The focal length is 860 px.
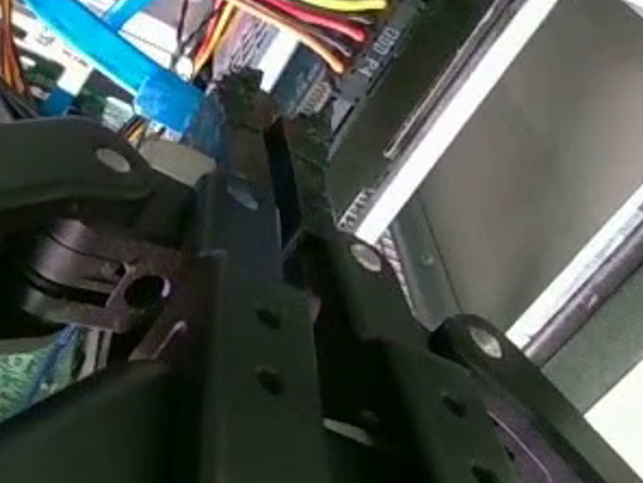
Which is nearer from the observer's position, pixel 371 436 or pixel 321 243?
pixel 371 436

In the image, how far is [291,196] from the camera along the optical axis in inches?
5.38

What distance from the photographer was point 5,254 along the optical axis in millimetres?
102

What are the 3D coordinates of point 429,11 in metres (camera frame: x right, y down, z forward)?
(0.021, -0.046, 0.176)

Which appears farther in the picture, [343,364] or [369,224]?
[369,224]

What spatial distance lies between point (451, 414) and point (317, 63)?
10.8 cm

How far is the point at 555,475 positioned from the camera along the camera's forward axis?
0.11 meters

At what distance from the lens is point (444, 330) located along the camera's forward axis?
0.12 metres

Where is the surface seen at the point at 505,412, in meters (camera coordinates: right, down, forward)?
(0.023, 0.022, 0.114)

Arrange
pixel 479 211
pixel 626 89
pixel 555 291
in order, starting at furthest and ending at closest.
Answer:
1. pixel 479 211
2. pixel 626 89
3. pixel 555 291

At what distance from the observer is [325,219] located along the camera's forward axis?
13.3 cm

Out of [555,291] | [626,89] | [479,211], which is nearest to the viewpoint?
[555,291]

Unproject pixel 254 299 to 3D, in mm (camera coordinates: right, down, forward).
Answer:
(-7, 6, 93)

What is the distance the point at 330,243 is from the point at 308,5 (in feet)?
0.20

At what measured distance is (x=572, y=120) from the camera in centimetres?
25.4

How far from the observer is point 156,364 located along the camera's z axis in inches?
3.46

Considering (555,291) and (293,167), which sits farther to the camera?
(555,291)

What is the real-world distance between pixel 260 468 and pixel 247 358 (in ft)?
0.05

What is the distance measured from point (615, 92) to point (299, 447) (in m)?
0.19

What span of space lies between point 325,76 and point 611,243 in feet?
0.23

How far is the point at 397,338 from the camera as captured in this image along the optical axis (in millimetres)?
112

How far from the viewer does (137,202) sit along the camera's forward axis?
107 mm

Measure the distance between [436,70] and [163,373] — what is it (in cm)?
11.6
